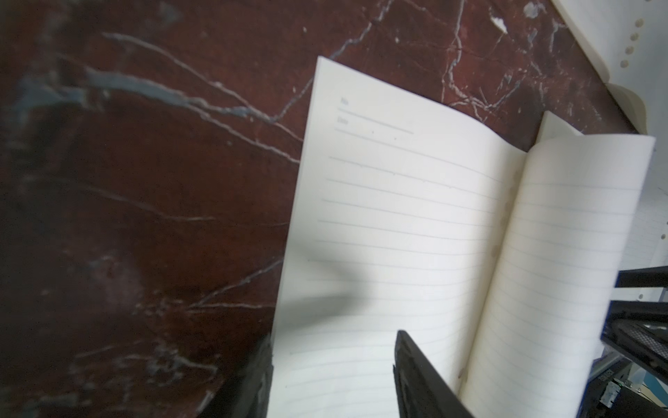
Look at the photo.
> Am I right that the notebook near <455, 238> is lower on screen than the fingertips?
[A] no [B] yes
[A]
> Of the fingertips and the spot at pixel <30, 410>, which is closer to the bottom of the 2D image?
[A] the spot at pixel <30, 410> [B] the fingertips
[A]
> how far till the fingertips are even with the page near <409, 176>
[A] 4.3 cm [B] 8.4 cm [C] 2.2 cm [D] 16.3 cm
[A]
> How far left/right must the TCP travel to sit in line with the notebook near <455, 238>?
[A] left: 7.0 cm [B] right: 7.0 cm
[B]
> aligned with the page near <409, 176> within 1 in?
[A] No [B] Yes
[A]
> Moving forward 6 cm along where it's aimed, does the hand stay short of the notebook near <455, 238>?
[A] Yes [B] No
[B]
